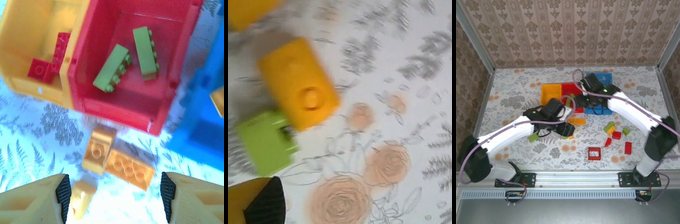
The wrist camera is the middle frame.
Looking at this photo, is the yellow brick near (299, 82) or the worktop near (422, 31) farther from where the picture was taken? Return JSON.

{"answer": "worktop"}

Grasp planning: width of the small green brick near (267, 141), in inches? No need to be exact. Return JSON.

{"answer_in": 1}

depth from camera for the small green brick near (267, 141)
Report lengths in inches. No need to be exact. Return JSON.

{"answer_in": 7}

